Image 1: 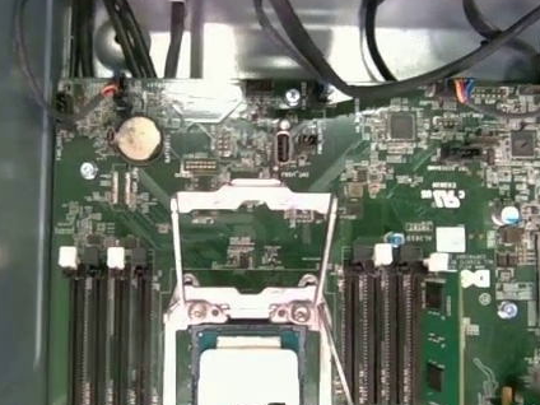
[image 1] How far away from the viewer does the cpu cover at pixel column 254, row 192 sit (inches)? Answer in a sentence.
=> The distance from the camera to the cpu cover at pixel column 254, row 192 comes out to 9.2 inches.
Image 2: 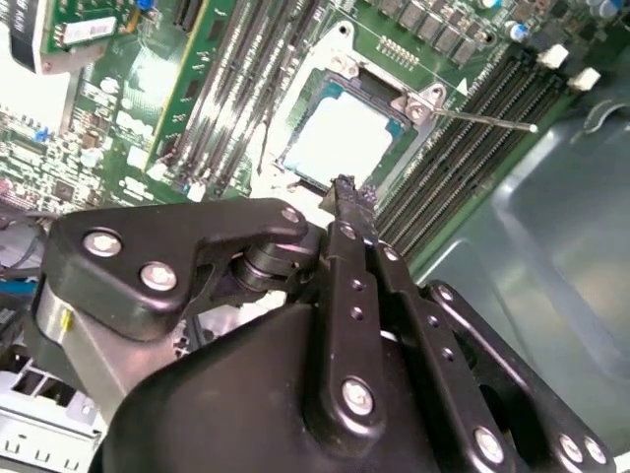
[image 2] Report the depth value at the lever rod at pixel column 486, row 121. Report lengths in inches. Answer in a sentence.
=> In camera coordinates, the lever rod at pixel column 486, row 121 has a depth of 6.2 inches.
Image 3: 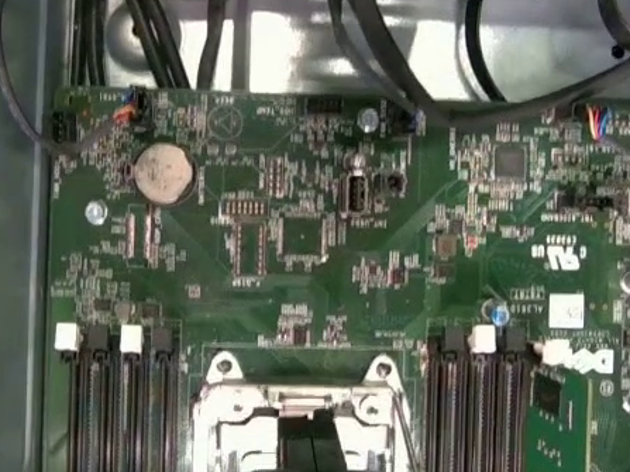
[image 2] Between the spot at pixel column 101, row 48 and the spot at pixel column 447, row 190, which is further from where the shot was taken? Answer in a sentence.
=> Ranking the spot at pixel column 447, row 190 and the spot at pixel column 101, row 48 by depth, the farther comes out as the spot at pixel column 447, row 190.
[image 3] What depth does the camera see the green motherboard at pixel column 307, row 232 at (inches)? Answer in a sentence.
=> The depth at the green motherboard at pixel column 307, row 232 is 7.8 inches.
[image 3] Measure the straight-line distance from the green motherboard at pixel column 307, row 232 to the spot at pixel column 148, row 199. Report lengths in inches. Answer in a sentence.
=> The straight-line distance between the green motherboard at pixel column 307, row 232 and the spot at pixel column 148, row 199 is 2.2 inches.
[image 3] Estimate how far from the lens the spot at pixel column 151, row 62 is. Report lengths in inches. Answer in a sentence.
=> The camera sees the spot at pixel column 151, row 62 at a depth of 7.8 inches.
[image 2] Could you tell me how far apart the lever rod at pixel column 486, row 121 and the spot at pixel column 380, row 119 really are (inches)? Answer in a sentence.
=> Measured in 3D, the distance from the lever rod at pixel column 486, row 121 to the spot at pixel column 380, row 119 is 2.3 inches.
